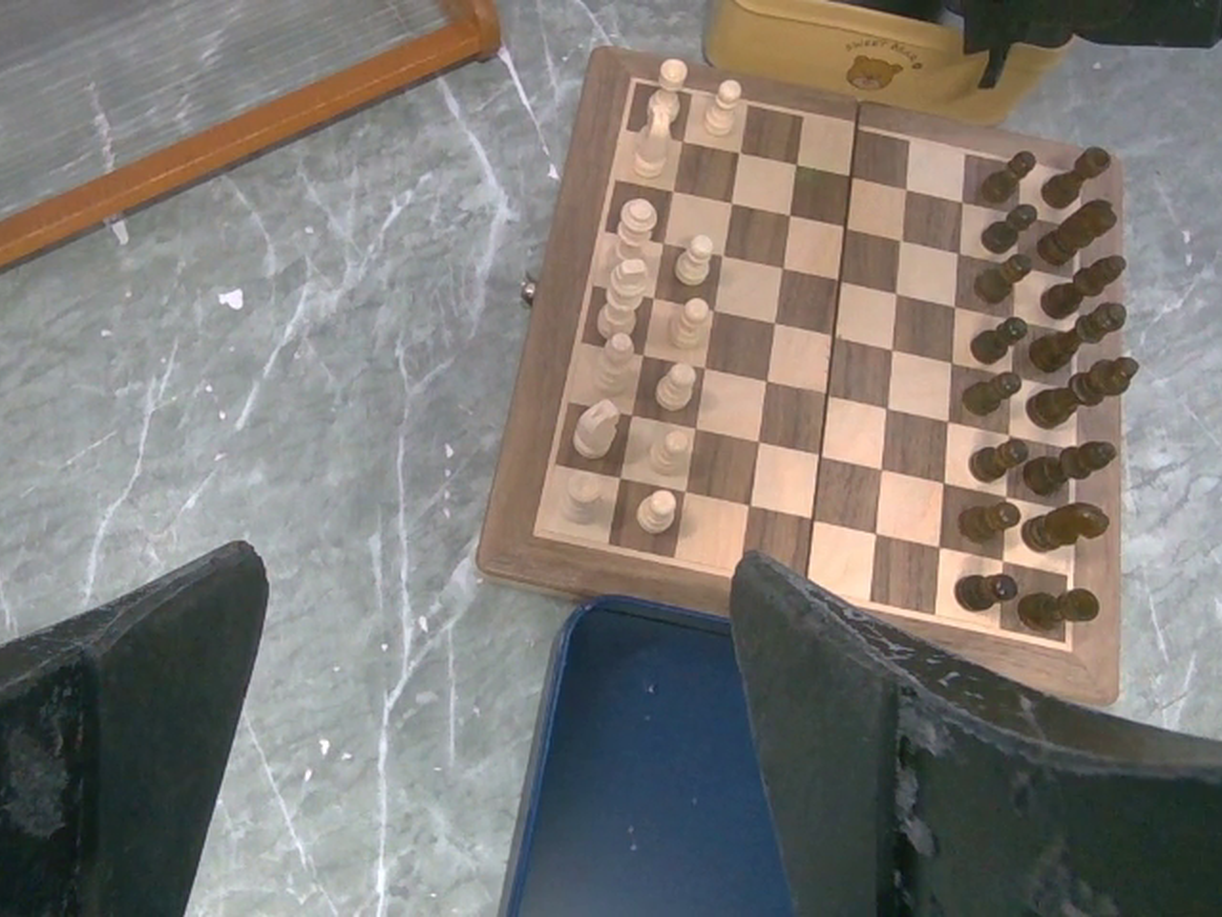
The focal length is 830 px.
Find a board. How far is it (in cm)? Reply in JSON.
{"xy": [825, 482], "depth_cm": 37.6}
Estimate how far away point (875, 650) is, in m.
0.10
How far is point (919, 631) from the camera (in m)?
0.36
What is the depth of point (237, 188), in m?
0.43
